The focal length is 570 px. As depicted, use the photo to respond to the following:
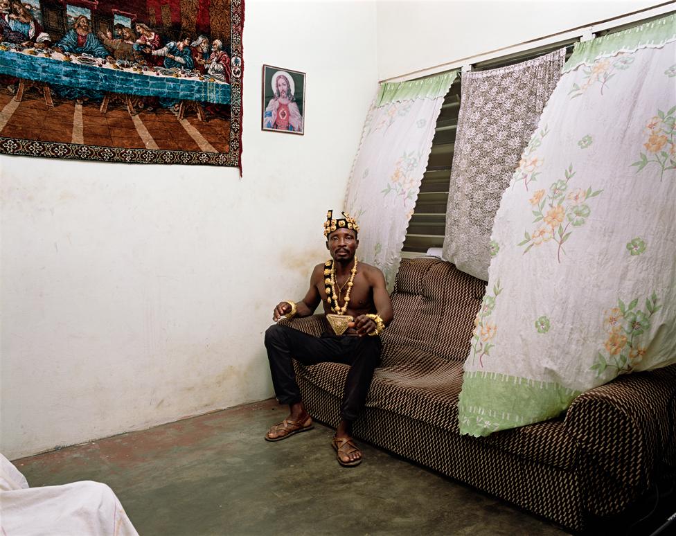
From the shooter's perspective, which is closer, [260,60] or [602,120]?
[602,120]

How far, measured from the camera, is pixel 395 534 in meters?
2.33

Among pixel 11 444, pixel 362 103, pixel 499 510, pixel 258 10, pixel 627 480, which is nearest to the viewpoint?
pixel 627 480

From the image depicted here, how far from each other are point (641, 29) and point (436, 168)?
1574 millimetres

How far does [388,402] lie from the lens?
9.87 ft

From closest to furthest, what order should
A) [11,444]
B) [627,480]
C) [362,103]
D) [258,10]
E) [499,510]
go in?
[627,480] → [499,510] → [11,444] → [258,10] → [362,103]

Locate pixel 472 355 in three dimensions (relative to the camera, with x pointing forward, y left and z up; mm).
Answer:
(2717, -639, -418)

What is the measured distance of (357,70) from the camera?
14.0 ft

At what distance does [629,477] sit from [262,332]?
245 cm

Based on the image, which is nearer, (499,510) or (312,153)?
(499,510)

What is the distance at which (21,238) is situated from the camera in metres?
2.94

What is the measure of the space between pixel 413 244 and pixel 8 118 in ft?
8.73

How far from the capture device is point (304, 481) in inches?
110

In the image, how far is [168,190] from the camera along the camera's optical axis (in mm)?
3418

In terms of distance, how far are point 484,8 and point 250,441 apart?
117 inches

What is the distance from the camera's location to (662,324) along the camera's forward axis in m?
2.33

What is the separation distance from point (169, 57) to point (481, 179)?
77.3 inches

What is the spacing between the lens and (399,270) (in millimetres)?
3920

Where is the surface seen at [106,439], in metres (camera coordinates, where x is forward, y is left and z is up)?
(3.29, 1.34, -0.99)

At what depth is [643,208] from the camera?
2418 millimetres

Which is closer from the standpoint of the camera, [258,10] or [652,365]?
[652,365]

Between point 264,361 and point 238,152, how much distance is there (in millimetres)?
1424

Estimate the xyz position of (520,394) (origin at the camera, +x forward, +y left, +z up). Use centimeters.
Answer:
(249, -80, -55)
